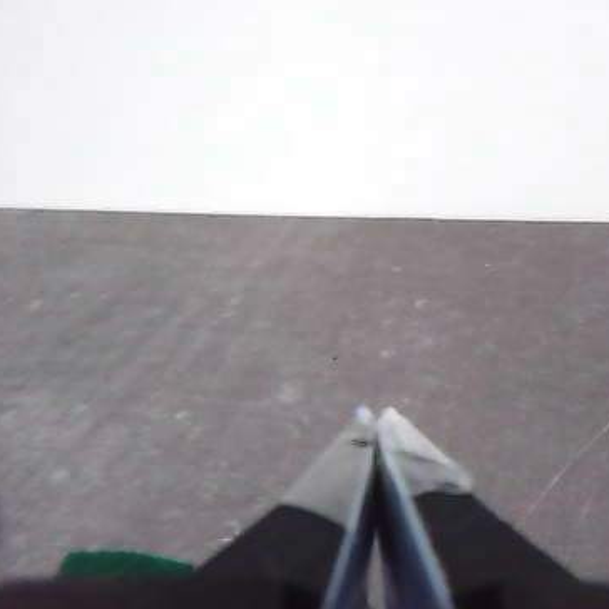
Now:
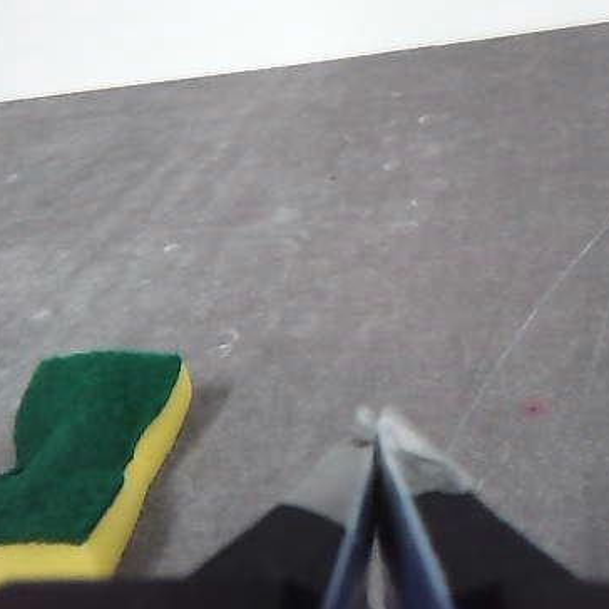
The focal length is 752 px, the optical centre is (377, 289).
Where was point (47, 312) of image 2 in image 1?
[64, 473]
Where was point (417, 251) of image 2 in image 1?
hidden
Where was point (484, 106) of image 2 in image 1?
[475, 299]
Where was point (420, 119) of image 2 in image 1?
[417, 303]
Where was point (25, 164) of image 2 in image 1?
[48, 291]
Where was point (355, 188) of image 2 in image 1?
[354, 374]
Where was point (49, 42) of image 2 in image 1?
[81, 165]
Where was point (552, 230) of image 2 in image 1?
[526, 455]
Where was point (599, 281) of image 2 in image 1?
[562, 521]
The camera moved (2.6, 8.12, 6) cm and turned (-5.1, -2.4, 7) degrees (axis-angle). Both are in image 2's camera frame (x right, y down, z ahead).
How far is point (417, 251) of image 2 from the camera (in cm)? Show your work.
In image 1: hidden, so can't triangulate
Depth by eye ≈ 42.2 cm
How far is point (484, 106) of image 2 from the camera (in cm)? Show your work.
In image 1: (475, 299)
Lens distortion: small
Corrected for the turn = (475, 299) rotated by (5.1, 2.4, -7) degrees = (504, 218)
Disparity in y = 218 - 106 = 112 px
Pixels from centre = 218 - 289 = -71 px
Depth = (focal length * move down - pixels from centre * move ahead) / disparity = (752 * 8.12 - (-71) * 6) / 112 = (6106.24 - (-426)) / 112 = 6532.24 / 112 = 58.3 cm
